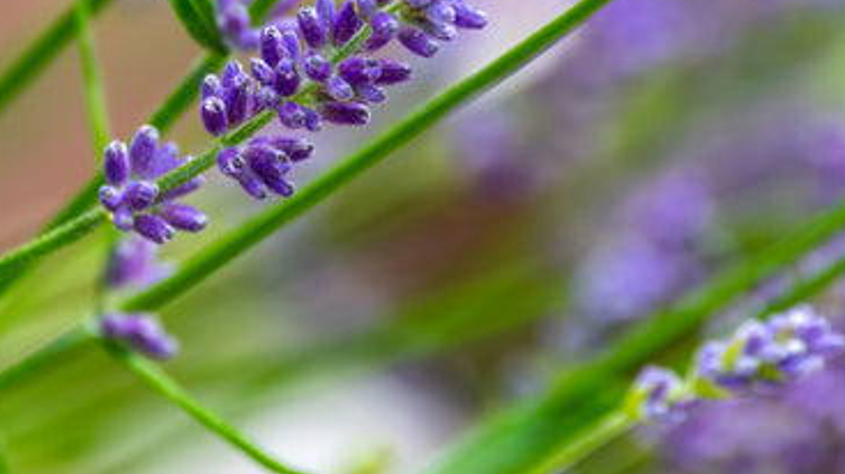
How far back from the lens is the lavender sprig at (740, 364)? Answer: 37.8 centimeters
